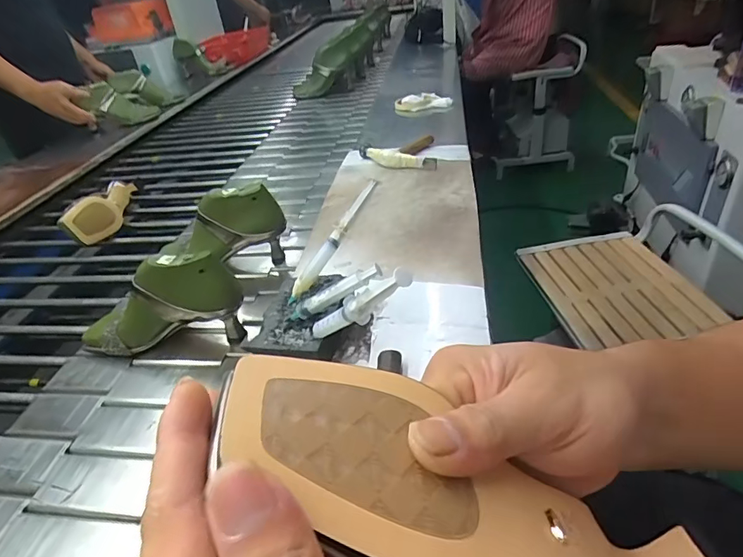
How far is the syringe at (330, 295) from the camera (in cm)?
48.2
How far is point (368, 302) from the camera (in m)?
0.40
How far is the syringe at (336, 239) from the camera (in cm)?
53.1
